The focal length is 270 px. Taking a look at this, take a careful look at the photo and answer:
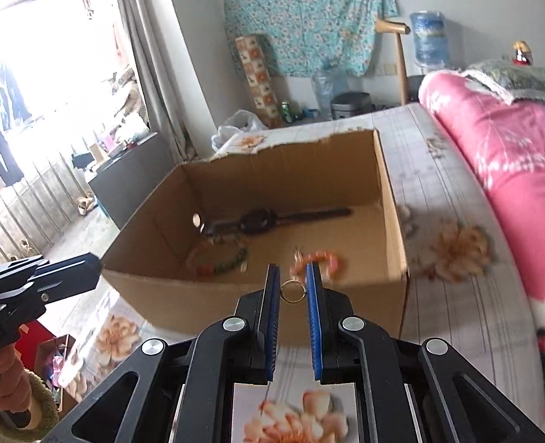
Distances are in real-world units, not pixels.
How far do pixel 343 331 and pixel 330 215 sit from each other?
299 mm

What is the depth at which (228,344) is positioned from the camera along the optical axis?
0.073 meters

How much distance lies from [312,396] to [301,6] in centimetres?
215.5

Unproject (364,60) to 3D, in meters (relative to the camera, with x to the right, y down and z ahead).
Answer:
(0.645, -1.170, 1.619)

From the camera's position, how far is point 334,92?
1.722m

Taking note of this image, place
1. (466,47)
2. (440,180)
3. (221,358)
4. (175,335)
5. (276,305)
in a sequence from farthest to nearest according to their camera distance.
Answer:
(466,47)
(440,180)
(175,335)
(276,305)
(221,358)

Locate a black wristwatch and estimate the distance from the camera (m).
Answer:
[260, 222], 0.385 m

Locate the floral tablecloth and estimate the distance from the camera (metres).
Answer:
[443,165], 0.352 metres

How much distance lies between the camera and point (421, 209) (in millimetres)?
314

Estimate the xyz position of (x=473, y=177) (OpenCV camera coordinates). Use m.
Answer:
(0.294, -0.062, 0.313)

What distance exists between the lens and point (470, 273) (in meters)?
0.210

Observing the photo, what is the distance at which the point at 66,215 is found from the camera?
2010 millimetres

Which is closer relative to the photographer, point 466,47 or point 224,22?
point 466,47

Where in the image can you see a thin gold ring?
(292, 292)

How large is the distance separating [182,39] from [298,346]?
1870mm

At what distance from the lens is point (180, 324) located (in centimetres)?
26.8

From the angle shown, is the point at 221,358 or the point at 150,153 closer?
the point at 221,358

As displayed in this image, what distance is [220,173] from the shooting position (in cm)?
38.8

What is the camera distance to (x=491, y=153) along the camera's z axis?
12.28 inches

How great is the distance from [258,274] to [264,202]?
12.0 centimetres
